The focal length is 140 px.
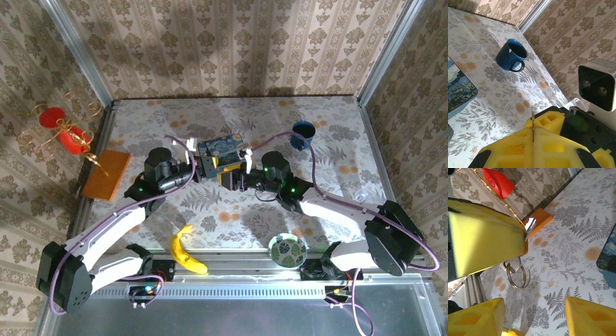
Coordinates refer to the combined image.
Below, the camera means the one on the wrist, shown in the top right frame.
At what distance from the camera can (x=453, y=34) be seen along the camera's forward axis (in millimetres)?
429

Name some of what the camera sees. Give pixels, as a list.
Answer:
- key [532,120]

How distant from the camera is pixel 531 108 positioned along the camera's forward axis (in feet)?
1.607

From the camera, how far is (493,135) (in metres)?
0.335

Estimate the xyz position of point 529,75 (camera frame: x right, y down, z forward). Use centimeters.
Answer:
(-1.0, -4.0, 60.9)

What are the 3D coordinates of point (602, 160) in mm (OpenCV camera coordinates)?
(57, 62, 109)

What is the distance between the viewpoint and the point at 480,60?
1.486 feet

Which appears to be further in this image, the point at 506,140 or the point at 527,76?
the point at 527,76

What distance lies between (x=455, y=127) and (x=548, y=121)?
23.3cm

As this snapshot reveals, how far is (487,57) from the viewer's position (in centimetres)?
48.3

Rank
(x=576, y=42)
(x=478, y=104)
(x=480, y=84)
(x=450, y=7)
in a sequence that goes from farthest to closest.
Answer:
(x=576, y=42), (x=450, y=7), (x=480, y=84), (x=478, y=104)

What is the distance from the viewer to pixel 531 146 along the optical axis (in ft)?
0.217

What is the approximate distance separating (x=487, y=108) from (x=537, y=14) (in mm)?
656

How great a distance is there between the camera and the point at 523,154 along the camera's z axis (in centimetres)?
6.1

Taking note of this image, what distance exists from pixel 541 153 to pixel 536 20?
85.9 centimetres

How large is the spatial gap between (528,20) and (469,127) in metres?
0.705

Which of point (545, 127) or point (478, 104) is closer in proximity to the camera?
point (545, 127)

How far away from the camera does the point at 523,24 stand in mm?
831
